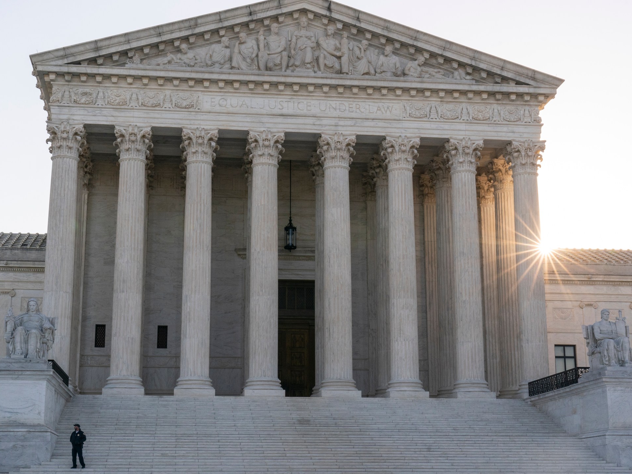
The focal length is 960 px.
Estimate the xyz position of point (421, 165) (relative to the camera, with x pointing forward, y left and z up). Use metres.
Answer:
(47.68, -5.22, 3.52)

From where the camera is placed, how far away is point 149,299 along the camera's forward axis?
45970 mm

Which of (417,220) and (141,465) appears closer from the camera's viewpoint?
(141,465)

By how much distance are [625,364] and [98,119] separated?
23201mm

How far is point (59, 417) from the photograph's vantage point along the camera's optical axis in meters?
34.2

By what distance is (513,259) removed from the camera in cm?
4328

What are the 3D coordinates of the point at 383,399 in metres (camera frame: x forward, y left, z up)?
(39.04, -2.73, -6.58)

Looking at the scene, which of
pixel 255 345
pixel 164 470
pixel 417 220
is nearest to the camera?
pixel 164 470

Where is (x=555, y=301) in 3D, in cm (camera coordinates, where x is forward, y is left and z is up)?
(4892, -1213, -326)

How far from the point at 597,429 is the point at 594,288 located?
16584 mm

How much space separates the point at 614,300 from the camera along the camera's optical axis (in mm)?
49245

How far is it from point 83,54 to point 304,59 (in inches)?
371

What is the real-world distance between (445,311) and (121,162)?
1619 cm

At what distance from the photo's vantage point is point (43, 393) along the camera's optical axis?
31.7m

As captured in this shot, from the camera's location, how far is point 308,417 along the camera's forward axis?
118 ft

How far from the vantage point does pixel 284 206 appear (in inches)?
1913

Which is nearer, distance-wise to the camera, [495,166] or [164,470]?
[164,470]

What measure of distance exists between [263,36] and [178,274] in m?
12.2

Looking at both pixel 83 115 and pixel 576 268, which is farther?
pixel 576 268

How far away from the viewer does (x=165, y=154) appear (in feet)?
151

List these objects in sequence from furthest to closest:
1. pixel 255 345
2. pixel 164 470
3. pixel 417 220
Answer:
pixel 417 220, pixel 255 345, pixel 164 470

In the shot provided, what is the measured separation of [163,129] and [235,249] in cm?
835

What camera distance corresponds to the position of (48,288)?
3887cm
